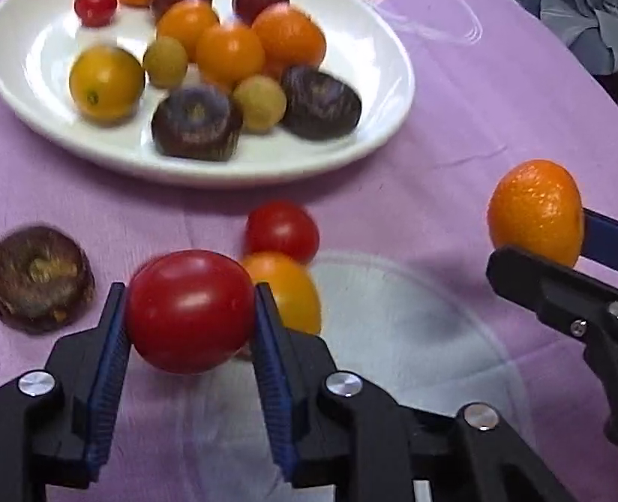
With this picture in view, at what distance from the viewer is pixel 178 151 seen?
0.192m

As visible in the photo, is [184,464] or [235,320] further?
[184,464]

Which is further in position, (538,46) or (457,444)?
(538,46)

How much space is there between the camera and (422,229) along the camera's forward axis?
24.0 cm

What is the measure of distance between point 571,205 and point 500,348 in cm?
9.5

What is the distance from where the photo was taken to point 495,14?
449mm

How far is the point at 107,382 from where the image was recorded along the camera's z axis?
84 millimetres

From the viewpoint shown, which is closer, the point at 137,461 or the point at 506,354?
the point at 137,461

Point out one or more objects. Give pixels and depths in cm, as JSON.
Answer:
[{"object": "dark brown fruit", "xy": [40, 278], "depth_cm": 14.5}, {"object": "white plate", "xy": [38, 51], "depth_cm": 21.8}, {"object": "red tomato", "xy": [190, 310], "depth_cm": 10.2}]

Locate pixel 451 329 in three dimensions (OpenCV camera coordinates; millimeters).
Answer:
(69, 38, 211)

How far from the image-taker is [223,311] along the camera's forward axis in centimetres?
10.6

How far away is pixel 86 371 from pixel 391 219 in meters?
0.182

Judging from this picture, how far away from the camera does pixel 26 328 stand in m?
0.141

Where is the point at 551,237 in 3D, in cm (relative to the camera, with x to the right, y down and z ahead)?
(8.2, -0.1, 13.9)

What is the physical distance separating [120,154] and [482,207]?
0.677 feet

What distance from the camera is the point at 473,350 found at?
0.208 m

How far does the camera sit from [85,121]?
0.659 ft

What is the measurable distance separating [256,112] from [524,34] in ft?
1.326
